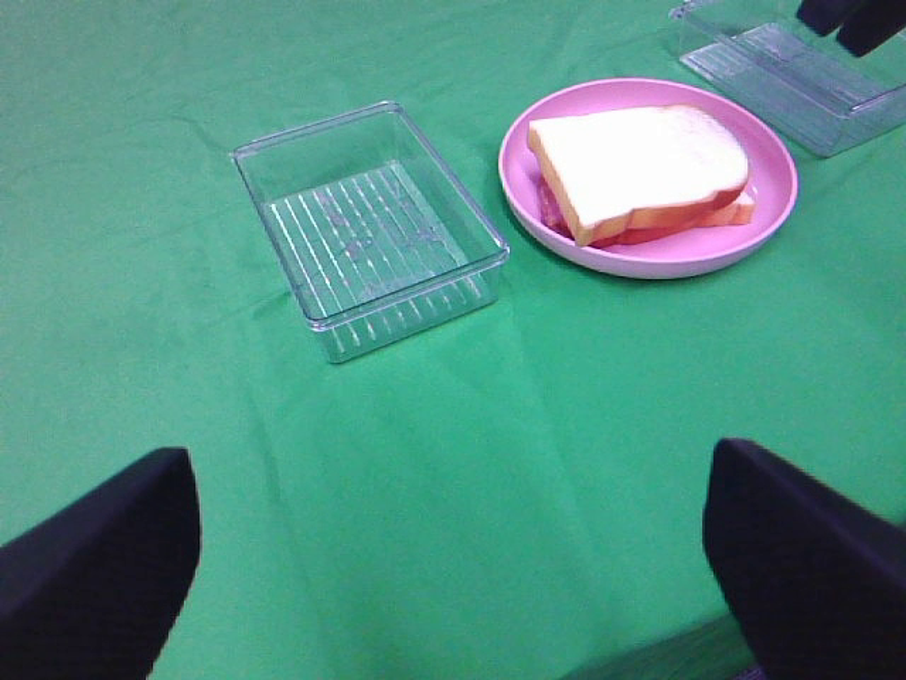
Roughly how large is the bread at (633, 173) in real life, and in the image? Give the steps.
Real span ≈ 14.2 cm
Edges: (547, 184), (747, 159)
Span in the image = √((747 - 547)² + (184 - 159)²) = 202 px
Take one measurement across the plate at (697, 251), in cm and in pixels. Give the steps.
Real span ≈ 20.7 cm
Edges: (501, 178), (797, 178)
Span in the image = 797 - 501 = 296 px
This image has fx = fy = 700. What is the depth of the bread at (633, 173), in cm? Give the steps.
Distance = focal length × real span / span in the image = 700 × 14.2 / 202 = 49.2 cm
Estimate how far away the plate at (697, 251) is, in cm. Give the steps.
Distance = focal length × real span / span in the image = 700 × 20.7 / 296 = 49.0 cm
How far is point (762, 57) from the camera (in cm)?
56.4
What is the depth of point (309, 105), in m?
0.628
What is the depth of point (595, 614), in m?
0.339
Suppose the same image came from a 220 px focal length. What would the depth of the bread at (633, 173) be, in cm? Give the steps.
Distance = focal length × real span / span in the image = 220 × 14.2 / 202 = 15.5 cm
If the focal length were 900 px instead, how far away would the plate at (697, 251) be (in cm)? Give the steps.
Distance = focal length × real span / span in the image = 900 × 20.7 / 296 = 62.9 cm
